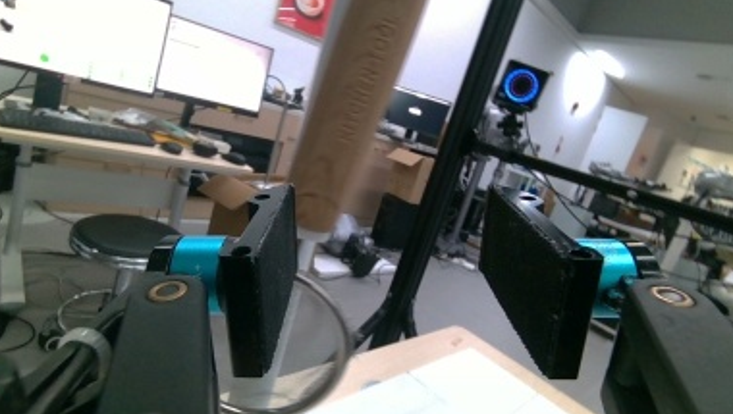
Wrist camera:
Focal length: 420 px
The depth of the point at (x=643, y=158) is 5584 mm.
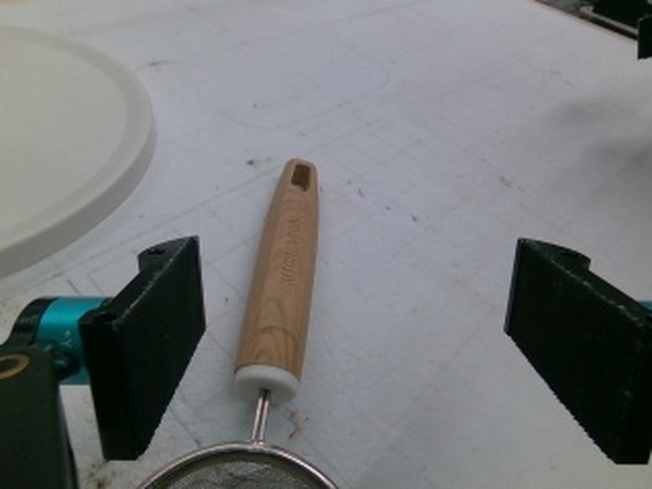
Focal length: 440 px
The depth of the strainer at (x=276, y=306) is 150 mm.
